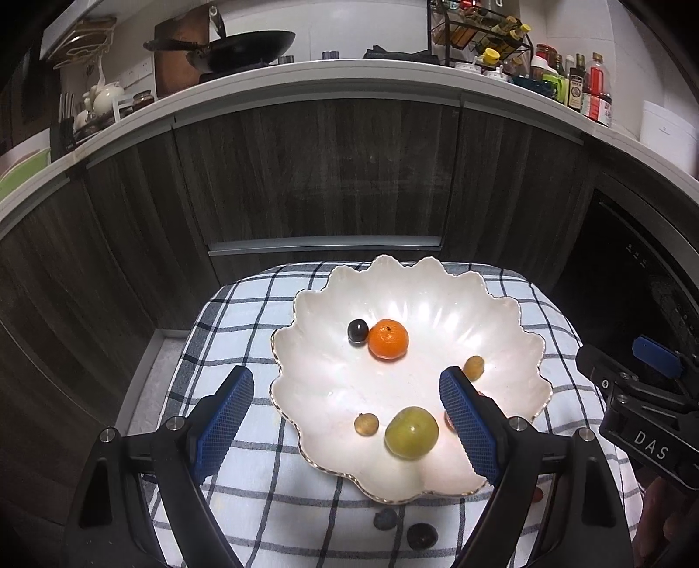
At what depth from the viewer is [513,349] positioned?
0.26m

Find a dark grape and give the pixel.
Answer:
(357,331)

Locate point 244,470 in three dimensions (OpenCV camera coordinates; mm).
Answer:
(-100, 171, 212)

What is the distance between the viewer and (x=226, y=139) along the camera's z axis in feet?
1.43

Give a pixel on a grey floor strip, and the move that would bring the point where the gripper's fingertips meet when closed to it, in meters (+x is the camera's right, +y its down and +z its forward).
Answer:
[153, 372], offset (-0.743, 0.252, 0.684)

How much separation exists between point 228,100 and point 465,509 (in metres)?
0.70

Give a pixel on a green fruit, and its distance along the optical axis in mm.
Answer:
(411,431), 200 mm

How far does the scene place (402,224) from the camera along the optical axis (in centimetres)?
58.1

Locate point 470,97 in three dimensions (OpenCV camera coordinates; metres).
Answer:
(0.238, -0.383, 0.367)

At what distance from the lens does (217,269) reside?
0.67 metres

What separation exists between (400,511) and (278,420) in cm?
15.5

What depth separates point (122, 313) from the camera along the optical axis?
0.66 metres

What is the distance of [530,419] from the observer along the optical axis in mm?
184

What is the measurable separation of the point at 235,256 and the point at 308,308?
425 mm

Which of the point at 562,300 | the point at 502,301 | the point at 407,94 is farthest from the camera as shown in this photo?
the point at 562,300

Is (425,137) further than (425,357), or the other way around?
(425,137)

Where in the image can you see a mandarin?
(388,339)

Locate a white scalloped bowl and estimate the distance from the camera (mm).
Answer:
[481,315], 308 mm

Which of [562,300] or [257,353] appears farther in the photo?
[562,300]

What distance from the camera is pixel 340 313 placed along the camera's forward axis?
32.6 cm

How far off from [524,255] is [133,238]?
110.5 cm

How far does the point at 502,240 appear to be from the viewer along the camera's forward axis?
593 millimetres

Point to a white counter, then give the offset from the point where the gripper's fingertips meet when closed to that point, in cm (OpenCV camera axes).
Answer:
(306, 74), offset (-6.8, -41.6, 20.9)
